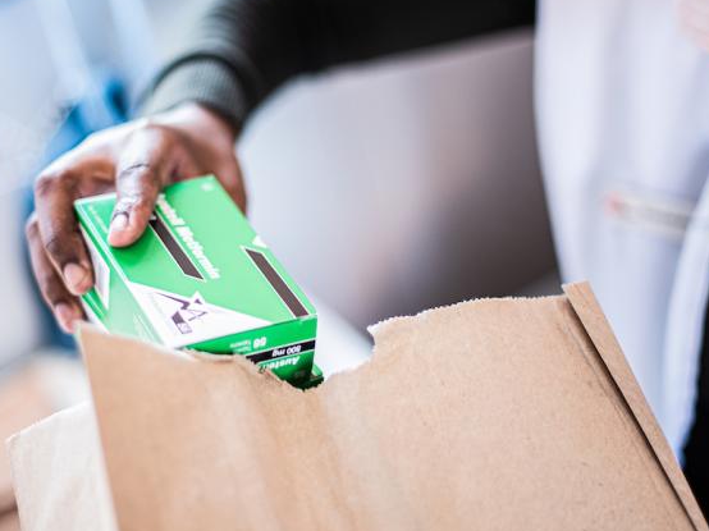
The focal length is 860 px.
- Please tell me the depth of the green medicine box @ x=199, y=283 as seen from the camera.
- 40.9 cm
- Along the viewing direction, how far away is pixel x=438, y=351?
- 37.2 cm
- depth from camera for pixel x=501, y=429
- 36.7 cm
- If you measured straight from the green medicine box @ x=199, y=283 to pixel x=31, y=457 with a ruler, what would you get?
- 11.0 cm
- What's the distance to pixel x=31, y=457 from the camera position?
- 39.3 cm
